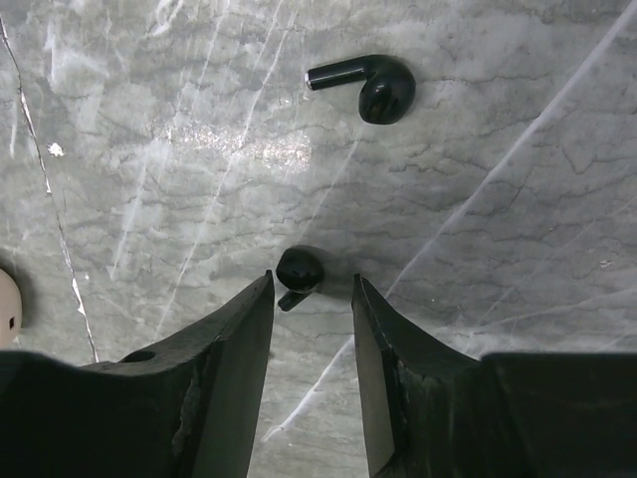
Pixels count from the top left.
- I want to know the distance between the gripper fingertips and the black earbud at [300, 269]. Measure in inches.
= 0.4
